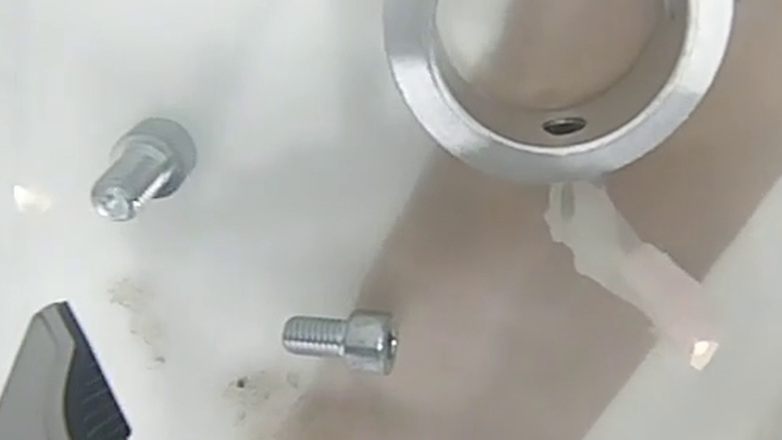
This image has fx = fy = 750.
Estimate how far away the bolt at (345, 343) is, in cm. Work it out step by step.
Actual size ~ 2.4 cm
Opposite edges: (283, 343), (397, 343)
Size in the image = 397 - 283 = 114 px
Distance from the camera = focal length * actual size / size in the image = 750 * 2.4 / 114 = 15.8 cm
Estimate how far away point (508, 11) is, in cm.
11.9
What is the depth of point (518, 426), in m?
0.17
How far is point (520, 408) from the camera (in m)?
0.17
